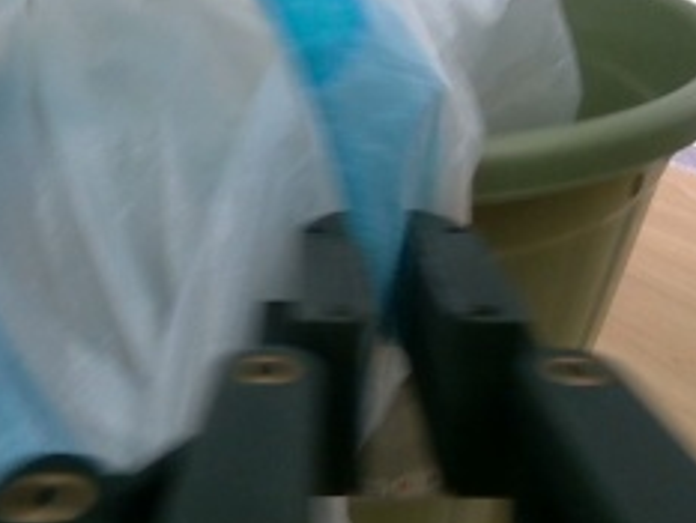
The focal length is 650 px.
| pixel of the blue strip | (x=350, y=97) |
